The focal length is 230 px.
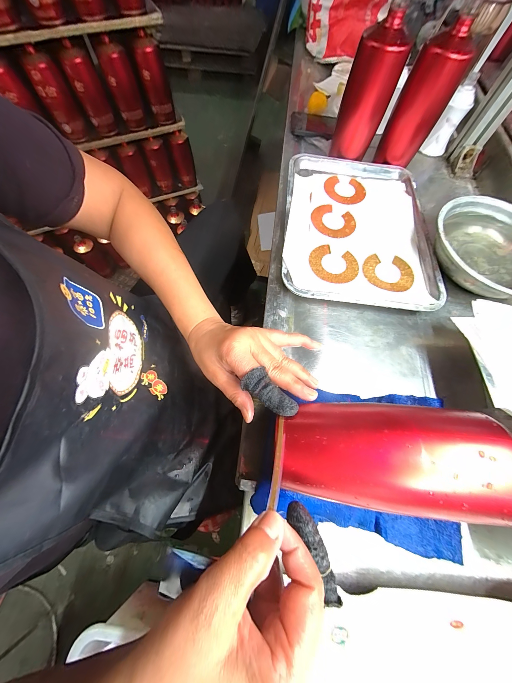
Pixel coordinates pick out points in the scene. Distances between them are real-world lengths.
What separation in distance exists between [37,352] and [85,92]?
1018 mm

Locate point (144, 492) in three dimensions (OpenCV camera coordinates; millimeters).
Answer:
(-132, 178, 269)

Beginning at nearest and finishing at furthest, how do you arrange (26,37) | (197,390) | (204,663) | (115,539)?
(204,663), (115,539), (197,390), (26,37)

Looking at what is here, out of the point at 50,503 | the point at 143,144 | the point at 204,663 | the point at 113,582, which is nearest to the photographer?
the point at 204,663

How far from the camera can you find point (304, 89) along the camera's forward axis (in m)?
0.705

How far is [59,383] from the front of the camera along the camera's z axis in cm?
14.1

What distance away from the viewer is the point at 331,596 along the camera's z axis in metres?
0.142

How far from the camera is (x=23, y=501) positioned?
0.460 feet

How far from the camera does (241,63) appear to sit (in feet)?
6.200

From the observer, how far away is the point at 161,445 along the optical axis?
0.292 meters

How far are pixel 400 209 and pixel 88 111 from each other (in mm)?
972

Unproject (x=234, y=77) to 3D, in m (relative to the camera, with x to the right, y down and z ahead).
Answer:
(-0.183, -2.255, 1.944)

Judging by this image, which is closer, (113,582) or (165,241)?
(165,241)

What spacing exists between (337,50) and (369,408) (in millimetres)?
1023

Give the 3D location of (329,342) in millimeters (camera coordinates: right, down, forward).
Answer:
(107, 1, 332)

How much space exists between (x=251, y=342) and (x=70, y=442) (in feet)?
0.548

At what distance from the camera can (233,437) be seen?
0.370m

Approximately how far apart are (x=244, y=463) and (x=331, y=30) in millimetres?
1123

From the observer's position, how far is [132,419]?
0.234 m

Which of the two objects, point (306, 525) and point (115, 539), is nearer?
point (306, 525)

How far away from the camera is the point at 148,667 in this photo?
11.1 centimetres

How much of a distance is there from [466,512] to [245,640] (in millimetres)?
171

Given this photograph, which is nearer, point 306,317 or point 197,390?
point 306,317
